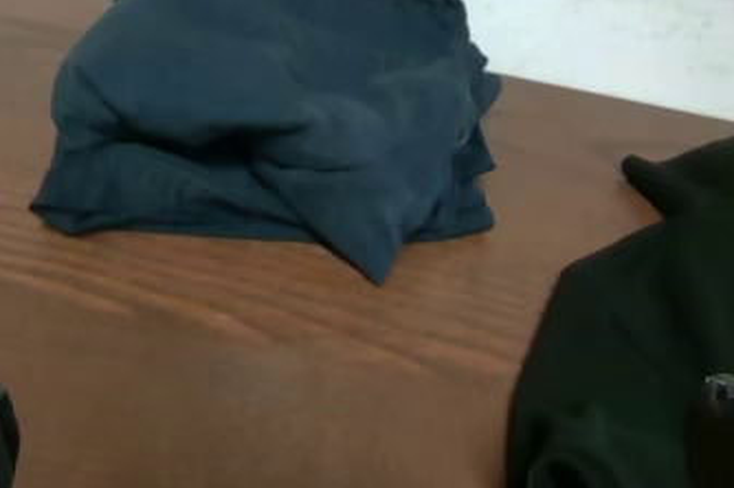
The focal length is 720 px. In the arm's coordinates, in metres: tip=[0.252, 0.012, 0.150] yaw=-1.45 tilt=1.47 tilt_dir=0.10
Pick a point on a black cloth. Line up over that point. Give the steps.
Black cloth: pixel (277, 89)
Where the gripper would land: below the image
Error right in the image: about -0.023 m
Error up in the image: about 0.251 m
Image right, in the arm's axes = (cos(yaw), sin(yaw)) = (cos(-1.45), sin(-1.45)) = (0.121, -0.993)
Image up, in the arm's axes = (-sin(yaw), cos(yaw)) = (0.993, 0.121)
Move = error right * image right + error up * image up = -0.023 * (0.121, -0.993) + 0.251 * (0.993, 0.121) = (0.246, 0.053) m
New position = tip + move = (0.252, 0.012) + (0.246, 0.053) = (0.498, 0.065) m
Length of the move = sqrt(0.246^2 + 0.053^2) = 0.252 m
Already lined up (within 0.02 m)? 0.252 >= 0.02, so no
